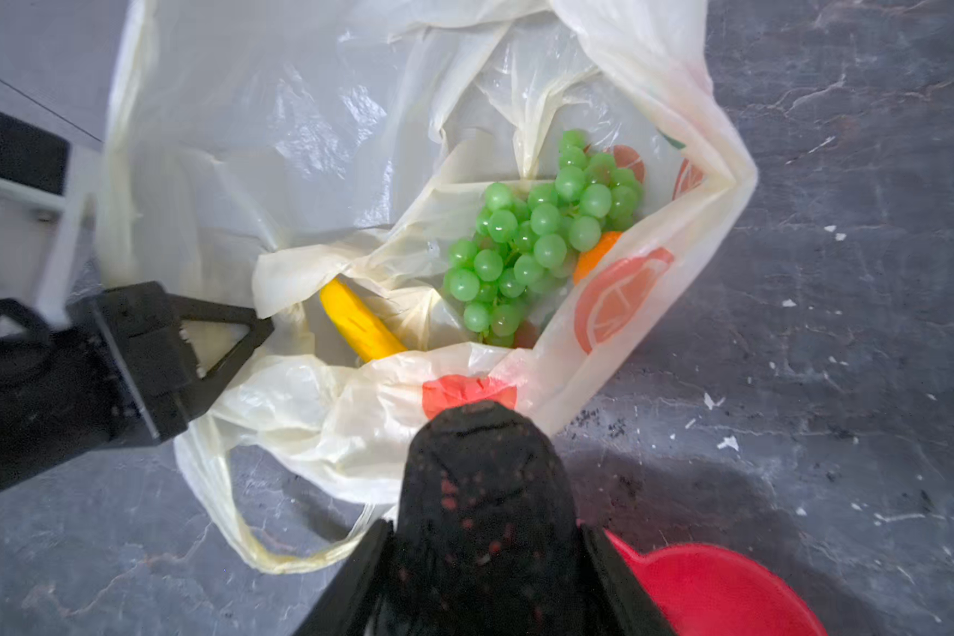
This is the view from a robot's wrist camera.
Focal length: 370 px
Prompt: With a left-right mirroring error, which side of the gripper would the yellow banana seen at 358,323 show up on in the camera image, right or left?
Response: Right.

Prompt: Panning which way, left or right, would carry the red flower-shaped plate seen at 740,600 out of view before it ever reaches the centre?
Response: Left.

